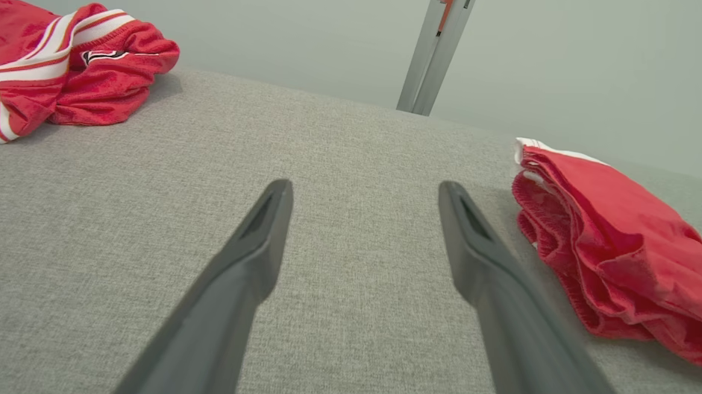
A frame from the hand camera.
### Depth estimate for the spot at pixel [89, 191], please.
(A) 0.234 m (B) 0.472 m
(A)

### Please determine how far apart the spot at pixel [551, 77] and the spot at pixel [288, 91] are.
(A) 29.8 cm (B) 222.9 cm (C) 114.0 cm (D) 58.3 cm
(D)

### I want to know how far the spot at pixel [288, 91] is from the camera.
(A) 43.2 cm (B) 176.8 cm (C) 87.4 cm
(A)

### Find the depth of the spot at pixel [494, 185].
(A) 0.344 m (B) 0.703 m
(A)

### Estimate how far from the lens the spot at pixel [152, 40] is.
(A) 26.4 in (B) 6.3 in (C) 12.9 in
(C)

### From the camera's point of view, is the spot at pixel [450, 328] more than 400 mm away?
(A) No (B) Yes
(A)

